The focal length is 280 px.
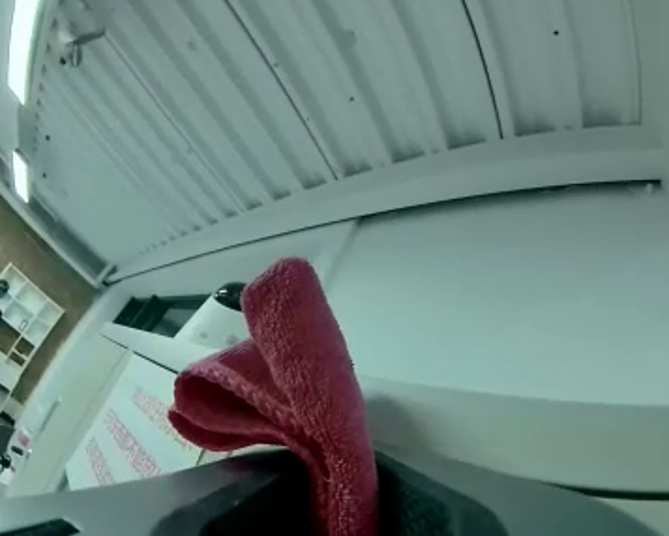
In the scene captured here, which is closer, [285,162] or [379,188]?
[379,188]

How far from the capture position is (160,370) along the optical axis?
0.749 feet

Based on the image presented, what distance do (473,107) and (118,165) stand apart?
2.438m

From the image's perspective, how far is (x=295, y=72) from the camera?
102.4cm

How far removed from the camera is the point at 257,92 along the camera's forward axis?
1139mm

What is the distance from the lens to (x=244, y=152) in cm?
142.4

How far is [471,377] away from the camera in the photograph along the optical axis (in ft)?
1.797

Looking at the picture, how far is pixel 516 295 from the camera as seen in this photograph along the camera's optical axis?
0.622 meters

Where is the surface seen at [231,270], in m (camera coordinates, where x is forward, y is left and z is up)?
(1.842, 0.692, -0.010)

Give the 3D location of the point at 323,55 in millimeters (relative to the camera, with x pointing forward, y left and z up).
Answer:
(940, 43, 793)

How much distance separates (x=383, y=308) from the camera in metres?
0.818

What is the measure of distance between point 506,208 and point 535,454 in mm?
943

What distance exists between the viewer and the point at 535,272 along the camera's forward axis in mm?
632

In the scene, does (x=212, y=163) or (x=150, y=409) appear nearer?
(x=150, y=409)

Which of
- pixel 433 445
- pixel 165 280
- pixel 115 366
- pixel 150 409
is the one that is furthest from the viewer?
pixel 165 280

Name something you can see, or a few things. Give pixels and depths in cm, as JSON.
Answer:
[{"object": "red cloth", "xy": [302, 394], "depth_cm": 7.2}]

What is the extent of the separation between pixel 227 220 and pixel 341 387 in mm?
2005

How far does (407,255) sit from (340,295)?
10.34 inches
